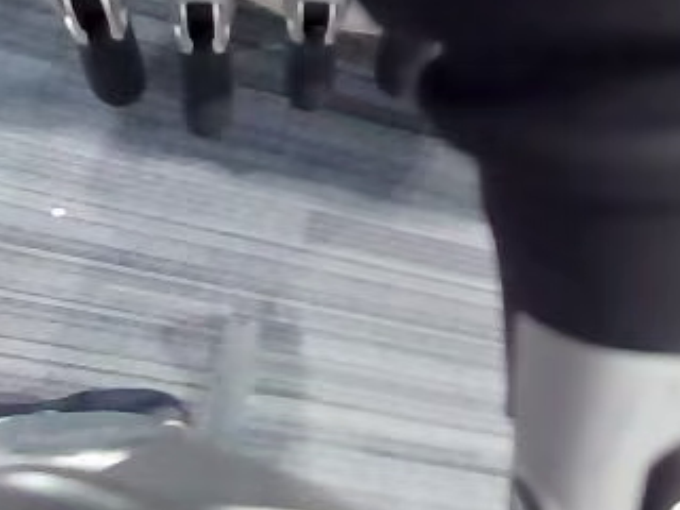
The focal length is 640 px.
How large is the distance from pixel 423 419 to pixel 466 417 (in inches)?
1.73

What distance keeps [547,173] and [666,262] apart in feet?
0.039

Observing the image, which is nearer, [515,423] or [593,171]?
[593,171]

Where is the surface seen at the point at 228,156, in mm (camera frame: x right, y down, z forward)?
(-100, -88, 565)

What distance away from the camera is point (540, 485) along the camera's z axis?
76 mm

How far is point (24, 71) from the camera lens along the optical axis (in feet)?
1.661

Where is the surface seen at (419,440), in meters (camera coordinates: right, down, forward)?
(0.072, 0.170, 0.619)

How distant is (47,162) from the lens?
51.1 centimetres

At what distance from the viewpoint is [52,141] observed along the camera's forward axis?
1.682ft

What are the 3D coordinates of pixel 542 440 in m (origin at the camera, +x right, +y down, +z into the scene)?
(0.021, 0.019, 0.072)

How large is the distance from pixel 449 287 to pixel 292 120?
8.67 inches

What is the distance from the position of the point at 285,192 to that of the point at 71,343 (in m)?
0.225

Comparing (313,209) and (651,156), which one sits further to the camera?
(313,209)

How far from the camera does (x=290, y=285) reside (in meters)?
0.581

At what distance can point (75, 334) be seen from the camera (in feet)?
1.691

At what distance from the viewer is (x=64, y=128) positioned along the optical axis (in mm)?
516

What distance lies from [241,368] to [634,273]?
52.5 cm

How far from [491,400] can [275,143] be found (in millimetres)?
322

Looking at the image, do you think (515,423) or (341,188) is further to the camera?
(341,188)

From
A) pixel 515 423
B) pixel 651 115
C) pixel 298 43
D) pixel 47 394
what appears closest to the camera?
pixel 651 115

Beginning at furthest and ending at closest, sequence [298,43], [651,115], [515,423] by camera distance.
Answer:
[298,43] → [515,423] → [651,115]

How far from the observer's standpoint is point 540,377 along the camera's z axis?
0.068 m

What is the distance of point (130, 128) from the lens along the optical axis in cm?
53.5
